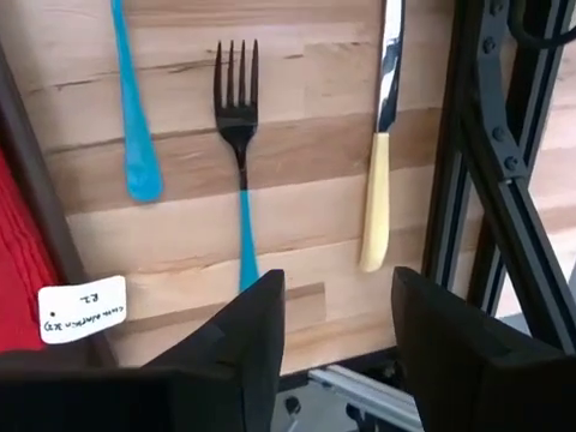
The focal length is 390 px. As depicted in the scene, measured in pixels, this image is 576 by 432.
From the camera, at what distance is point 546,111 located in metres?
0.284

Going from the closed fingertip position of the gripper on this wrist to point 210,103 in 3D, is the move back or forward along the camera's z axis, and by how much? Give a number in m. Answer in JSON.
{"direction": "forward", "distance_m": 0.126}

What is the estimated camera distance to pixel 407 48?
25.2 cm

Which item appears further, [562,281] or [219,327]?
[562,281]

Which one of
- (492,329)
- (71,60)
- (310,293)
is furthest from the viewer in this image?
(310,293)

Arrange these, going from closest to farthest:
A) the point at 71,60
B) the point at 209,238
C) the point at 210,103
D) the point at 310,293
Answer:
the point at 71,60 < the point at 210,103 < the point at 209,238 < the point at 310,293

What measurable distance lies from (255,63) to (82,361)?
22.8 centimetres

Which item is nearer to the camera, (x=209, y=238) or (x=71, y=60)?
(x=71, y=60)

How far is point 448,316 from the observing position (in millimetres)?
72

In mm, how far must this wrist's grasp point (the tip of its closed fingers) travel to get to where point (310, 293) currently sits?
217

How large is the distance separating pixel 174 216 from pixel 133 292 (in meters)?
0.063

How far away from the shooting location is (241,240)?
28.0 centimetres

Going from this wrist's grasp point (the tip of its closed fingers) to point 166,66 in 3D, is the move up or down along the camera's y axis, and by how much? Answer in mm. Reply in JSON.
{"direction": "up", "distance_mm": 103}

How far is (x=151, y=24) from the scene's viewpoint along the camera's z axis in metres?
0.209

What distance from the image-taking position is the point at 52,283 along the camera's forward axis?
0.767ft

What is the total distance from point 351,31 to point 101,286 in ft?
0.731

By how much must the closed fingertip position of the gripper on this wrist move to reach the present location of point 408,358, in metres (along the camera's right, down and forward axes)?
(0.015, 0.014, -0.021)

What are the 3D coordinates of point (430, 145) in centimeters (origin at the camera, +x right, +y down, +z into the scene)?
(10.7, -5.3, 28.8)

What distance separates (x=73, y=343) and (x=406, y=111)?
27.5 centimetres

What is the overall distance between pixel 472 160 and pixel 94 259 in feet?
0.850

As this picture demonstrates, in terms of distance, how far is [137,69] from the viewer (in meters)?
0.216

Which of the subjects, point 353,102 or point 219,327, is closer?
point 219,327

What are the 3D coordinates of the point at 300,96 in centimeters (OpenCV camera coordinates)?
(0.8, -7.6, 24.8)

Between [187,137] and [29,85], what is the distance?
8.4 centimetres

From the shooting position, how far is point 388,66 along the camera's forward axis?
0.829 ft

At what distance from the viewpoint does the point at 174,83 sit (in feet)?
0.738

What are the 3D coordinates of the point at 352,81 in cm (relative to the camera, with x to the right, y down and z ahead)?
(4.2, -8.9, 25.3)
